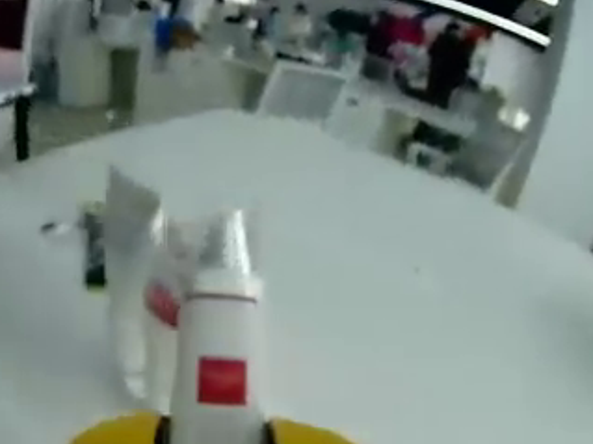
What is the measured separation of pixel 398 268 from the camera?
0.573 meters

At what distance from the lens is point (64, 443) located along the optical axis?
0.732 feet

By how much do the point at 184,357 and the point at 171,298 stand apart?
0.114 metres

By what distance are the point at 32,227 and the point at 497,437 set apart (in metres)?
0.620

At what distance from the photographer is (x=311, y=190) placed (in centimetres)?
75.7

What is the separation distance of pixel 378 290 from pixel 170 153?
513 millimetres

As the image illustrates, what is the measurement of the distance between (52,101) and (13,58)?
11.446ft

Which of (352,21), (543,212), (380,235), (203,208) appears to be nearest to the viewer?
(203,208)

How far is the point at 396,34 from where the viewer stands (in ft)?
14.216

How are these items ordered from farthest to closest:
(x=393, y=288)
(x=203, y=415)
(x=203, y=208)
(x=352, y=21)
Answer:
(x=352, y=21), (x=203, y=208), (x=393, y=288), (x=203, y=415)

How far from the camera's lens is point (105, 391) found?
0.912 feet

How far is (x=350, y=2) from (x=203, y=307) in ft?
16.575

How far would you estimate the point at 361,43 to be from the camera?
175.92 inches

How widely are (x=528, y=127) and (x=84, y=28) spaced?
4004 millimetres

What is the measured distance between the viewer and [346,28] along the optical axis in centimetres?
445.4

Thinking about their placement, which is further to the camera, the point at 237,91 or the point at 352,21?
the point at 352,21

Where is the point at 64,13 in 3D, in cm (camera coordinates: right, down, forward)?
(-218.2, -213.4, 301.8)

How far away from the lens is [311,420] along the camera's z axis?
12.23 inches

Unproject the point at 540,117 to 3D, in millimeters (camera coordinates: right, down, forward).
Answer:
(1739, -720, 2321)

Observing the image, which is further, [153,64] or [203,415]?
[153,64]

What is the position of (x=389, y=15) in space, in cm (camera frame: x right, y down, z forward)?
(123.4, -248.8, 427.8)

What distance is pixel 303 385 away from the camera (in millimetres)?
344
